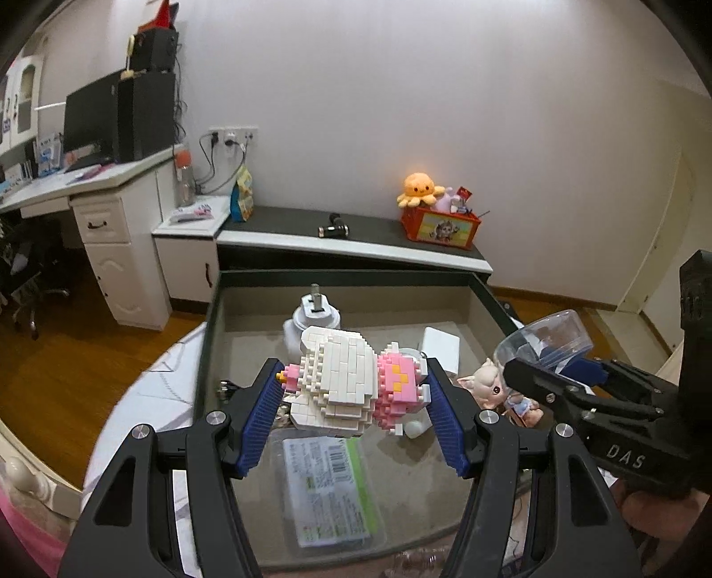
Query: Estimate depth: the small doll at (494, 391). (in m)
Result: 0.20 metres
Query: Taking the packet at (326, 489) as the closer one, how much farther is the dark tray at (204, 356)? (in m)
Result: 0.04 metres
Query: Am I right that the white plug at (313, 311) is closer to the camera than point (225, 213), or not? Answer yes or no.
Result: yes
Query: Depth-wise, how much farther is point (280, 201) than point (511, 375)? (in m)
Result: 1.12 metres
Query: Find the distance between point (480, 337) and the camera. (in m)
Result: 0.29 metres
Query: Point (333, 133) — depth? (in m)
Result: 1.07 metres
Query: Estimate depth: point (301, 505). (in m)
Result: 0.12 metres
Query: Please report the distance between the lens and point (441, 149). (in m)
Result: 1.12 metres
